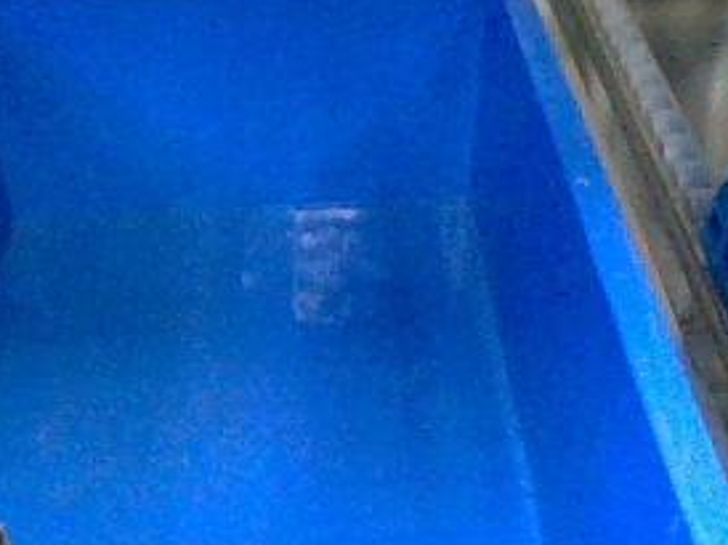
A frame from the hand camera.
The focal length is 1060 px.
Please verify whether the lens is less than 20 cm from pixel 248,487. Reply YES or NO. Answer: NO
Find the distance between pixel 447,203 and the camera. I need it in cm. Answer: I'd estimate 77.0 cm.
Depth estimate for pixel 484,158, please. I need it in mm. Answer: Estimated at 702 mm.
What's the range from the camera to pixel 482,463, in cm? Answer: I'd estimate 56.3 cm.
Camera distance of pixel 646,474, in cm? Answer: Looks like 36.0 cm.
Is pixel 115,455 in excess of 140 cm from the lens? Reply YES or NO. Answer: NO
